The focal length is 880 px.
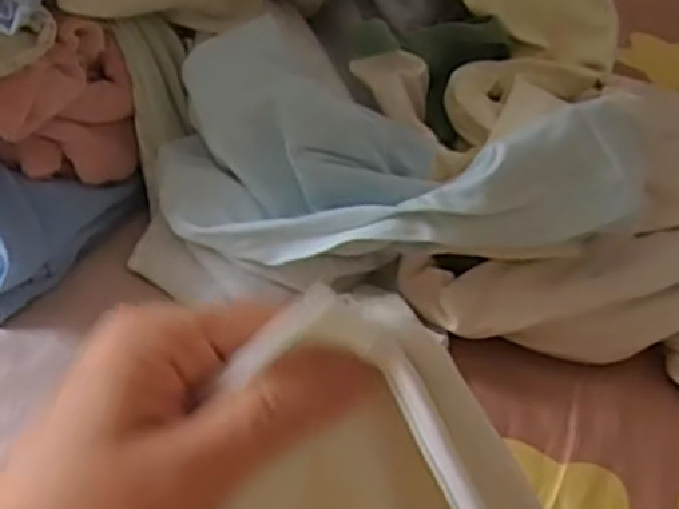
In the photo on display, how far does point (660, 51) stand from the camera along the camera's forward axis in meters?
0.887

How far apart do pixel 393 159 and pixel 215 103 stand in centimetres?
10.5

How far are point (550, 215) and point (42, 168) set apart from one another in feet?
1.002

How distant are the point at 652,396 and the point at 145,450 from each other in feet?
1.285

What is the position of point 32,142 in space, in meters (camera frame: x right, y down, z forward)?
(-0.188, -0.069, 0.537)

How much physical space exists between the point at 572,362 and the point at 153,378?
36.4cm

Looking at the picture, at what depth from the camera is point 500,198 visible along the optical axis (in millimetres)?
473

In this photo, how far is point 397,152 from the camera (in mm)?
505

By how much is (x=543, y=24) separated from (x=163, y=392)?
1.430ft

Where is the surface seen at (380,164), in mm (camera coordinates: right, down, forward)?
(23, -51, 503)

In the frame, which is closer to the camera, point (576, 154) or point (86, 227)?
point (576, 154)

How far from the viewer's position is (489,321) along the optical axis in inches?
20.11

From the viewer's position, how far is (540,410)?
1.658 ft

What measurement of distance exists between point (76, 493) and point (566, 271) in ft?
1.184

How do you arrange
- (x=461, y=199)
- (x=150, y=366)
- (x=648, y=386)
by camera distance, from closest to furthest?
(x=150, y=366) < (x=461, y=199) < (x=648, y=386)

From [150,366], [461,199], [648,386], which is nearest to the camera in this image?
[150,366]

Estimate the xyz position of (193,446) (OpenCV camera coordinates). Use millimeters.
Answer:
(-36, 48, 217)

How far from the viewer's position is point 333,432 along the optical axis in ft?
0.763

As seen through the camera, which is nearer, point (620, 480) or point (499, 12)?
point (620, 480)

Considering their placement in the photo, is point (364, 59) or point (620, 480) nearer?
point (620, 480)

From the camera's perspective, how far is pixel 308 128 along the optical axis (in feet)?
1.596

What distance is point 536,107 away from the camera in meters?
0.514

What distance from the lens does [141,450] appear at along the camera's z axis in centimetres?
21.5
